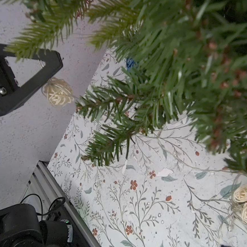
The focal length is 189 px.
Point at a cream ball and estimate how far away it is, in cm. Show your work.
Location: (58, 94)
Endpoints: (47, 100), (69, 84)
Size in the image = √((69 - 47)² + (100 - 84)²) = 27 px
Real size ≈ 2.8 cm
Depth = focal length × real size / size in the image = 189 × 2.8 / 27 = 19.6 cm
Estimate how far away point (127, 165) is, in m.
0.404
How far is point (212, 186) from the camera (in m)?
0.285
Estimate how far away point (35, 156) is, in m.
0.660
